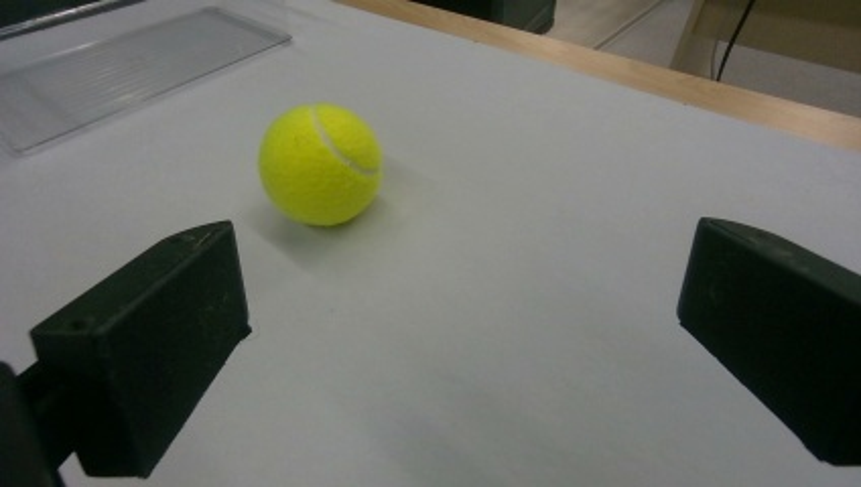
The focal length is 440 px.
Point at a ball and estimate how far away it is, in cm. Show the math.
Location: (319, 163)
Opposite edges: (258, 165), (380, 165)
Size in the image = 380 - 258 = 122 px
True size ≈ 6.3 cm
Distance from the camera = focal length * true size / size in the image = 440 * 6.3 / 122 = 22.7 cm
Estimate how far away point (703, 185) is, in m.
0.27
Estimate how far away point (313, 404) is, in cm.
18.6
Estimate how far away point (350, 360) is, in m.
0.20
